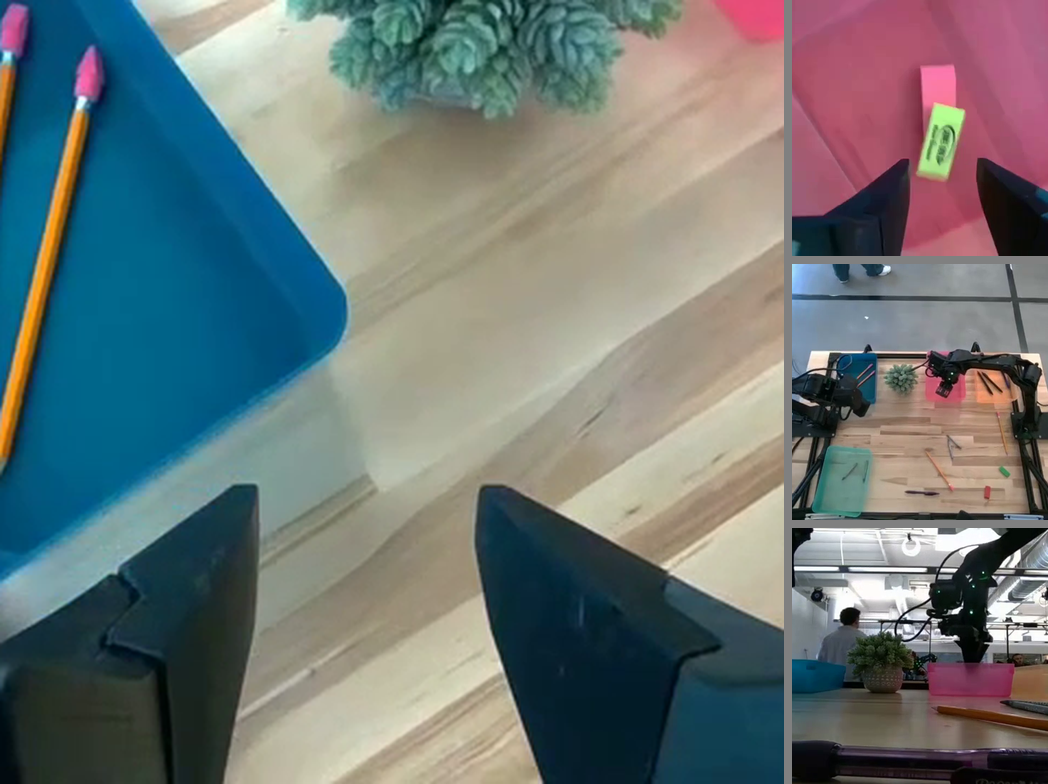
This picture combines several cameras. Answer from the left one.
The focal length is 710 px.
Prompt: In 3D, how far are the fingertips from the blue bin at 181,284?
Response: 22.7 cm

